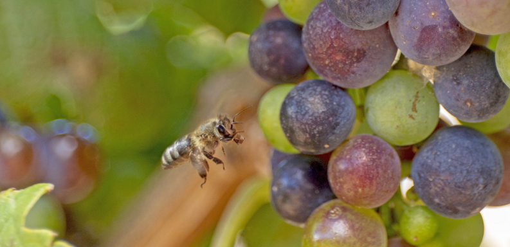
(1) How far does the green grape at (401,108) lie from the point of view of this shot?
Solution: About 7.9 centimetres.
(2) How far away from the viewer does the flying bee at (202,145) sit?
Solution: About 10.6 centimetres.
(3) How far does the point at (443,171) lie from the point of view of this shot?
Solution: About 7.6 centimetres.
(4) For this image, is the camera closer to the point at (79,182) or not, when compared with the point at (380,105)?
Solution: No.
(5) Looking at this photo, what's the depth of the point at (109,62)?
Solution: About 13.4 centimetres.
